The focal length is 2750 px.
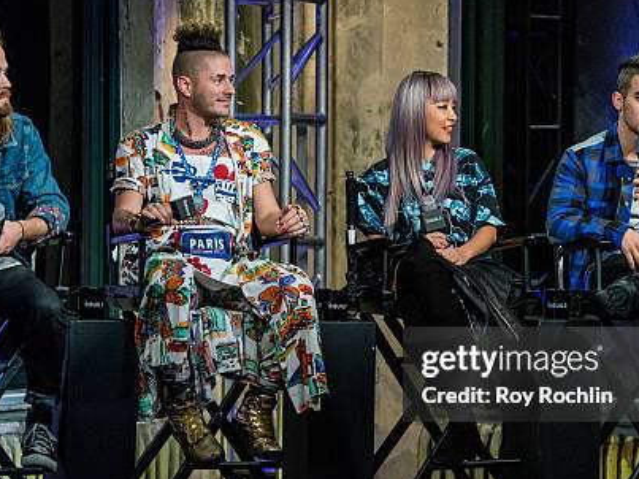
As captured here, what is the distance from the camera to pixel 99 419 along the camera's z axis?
7727 millimetres

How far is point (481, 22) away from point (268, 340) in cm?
310

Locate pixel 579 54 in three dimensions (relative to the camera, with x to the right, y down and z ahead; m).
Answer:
(1.01, -0.71, 10.64)

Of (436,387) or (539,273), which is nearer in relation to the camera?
(436,387)

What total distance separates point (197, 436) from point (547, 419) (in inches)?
48.1

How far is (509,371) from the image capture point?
27.7 feet

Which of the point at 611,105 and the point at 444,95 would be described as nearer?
the point at 444,95

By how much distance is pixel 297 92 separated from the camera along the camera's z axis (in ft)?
35.4

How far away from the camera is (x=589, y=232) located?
8.65m

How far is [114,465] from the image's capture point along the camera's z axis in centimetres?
777

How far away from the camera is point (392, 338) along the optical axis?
10.8 m

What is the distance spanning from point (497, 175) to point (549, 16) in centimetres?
65

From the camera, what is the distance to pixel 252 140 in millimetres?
8382

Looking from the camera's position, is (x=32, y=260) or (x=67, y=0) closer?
(x=32, y=260)

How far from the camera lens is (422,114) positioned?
8.81 m

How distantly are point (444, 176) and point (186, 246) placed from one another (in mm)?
1189

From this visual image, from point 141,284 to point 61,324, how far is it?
258 mm

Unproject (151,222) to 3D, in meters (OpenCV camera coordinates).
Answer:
(-0.47, -0.05, 7.72)

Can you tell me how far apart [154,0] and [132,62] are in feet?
0.86

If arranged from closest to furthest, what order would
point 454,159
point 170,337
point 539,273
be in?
point 170,337, point 454,159, point 539,273

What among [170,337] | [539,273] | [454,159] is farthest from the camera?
[539,273]

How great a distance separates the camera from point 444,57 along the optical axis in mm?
10540

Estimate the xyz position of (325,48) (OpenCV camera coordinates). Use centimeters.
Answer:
(2, -70, 1015)
